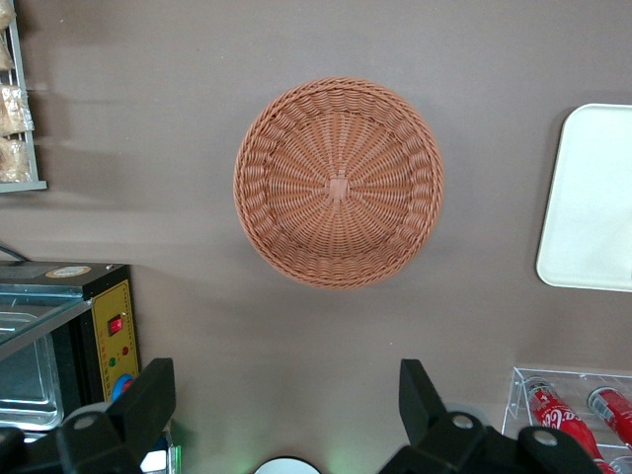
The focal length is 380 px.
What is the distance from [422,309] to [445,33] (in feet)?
1.343

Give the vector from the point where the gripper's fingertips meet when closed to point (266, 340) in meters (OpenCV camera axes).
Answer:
(-0.078, 0.115, 0.492)

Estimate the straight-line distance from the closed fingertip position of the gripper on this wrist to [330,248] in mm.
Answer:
432

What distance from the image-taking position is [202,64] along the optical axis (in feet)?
1.854

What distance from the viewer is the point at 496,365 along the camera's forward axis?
628 millimetres

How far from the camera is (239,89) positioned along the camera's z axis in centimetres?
56.8

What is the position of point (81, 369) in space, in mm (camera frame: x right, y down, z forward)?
(-340, 183, 546)

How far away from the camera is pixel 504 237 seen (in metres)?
0.581

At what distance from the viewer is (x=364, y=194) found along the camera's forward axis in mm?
571

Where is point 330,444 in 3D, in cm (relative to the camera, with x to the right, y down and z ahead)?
(2.1, 36.7, 69.0)

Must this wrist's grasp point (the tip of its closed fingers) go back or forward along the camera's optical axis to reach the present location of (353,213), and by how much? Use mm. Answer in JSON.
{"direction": "forward", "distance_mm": 415}

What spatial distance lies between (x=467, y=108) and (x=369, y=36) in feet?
0.565

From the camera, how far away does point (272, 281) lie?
0.631 metres

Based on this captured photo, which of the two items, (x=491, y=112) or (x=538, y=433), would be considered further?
(x=491, y=112)

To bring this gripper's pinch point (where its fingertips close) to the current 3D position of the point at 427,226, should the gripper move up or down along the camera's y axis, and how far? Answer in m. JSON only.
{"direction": "up", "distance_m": 0.074}

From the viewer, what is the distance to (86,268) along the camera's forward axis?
2.025ft

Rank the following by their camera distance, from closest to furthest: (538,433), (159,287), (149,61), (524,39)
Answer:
(538,433) → (524,39) → (149,61) → (159,287)

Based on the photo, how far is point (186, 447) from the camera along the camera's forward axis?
2.358 feet

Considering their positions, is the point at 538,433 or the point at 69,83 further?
the point at 69,83

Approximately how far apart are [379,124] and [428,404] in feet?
1.608

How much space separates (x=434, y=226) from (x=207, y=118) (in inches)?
14.67

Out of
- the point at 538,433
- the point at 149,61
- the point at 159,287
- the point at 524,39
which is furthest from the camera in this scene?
the point at 159,287

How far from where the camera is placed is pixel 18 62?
56.5 centimetres

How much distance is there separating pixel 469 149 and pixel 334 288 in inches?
11.17

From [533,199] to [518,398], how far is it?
1.077 ft

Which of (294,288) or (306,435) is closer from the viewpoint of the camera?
(294,288)

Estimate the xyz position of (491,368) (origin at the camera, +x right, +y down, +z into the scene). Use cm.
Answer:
(28.5, 20.9, 63.0)
